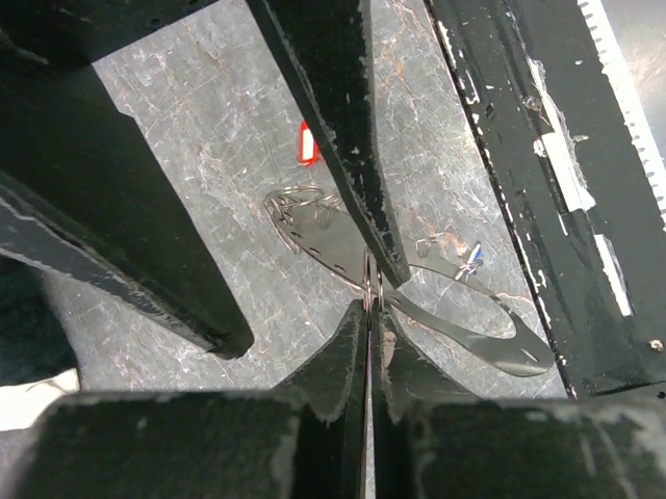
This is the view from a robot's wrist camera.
> What's the camera's distance to the point at (x=215, y=325)?
Roughly 4.0 inches from the viewpoint.
> Can you measure the point at (x=524, y=188) to the point at (x=209, y=361)?
Close to 14.4 inches.
> Find the distance between the point at (x=352, y=350) and the camera.
Maybe 3.9 inches.
> distance from camera to the point at (x=490, y=140)?
It's roughly 15.2 inches from the lens.
> How far off is the point at (x=420, y=286) from whoever took this picture?
It's roughly 16.3 inches from the lens.
> Is the point at (x=524, y=188) less than 40 inches out from the lens? Return a boolean.
True
